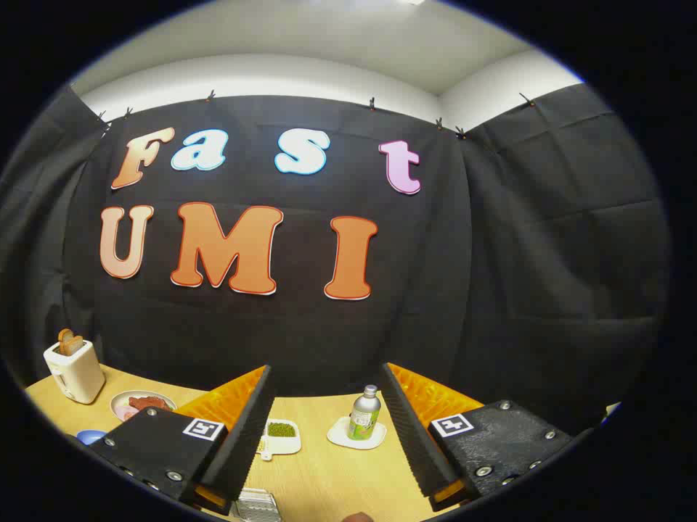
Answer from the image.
Prompt: Order the point at (464,275) and the point at (288,356) by distance to the camera: which is closest?
Response: The point at (288,356).

Prompt: Order the point at (355,418) and the point at (176,251) by distance to the camera: which is closest?
Response: The point at (355,418).

Prompt: Please tell me the depth of the point at (165,218) as seen from the camera. Use metres.
Response: 0.592 meters.

